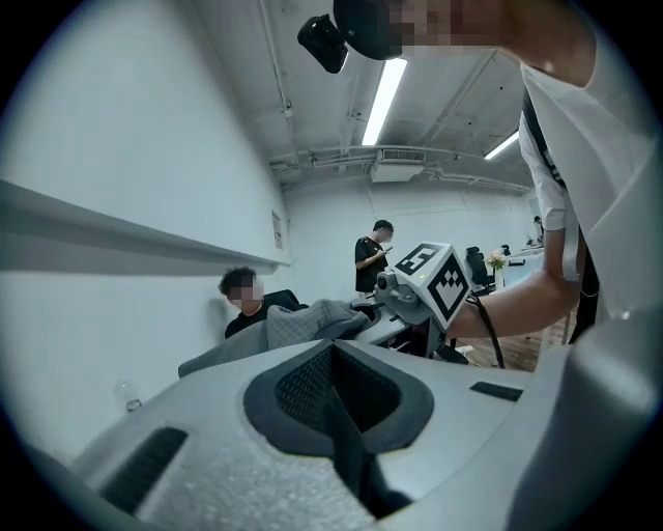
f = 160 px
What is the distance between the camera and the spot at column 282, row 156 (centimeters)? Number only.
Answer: 205
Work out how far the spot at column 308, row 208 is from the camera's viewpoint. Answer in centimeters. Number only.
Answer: 297
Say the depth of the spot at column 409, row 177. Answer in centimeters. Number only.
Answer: 284
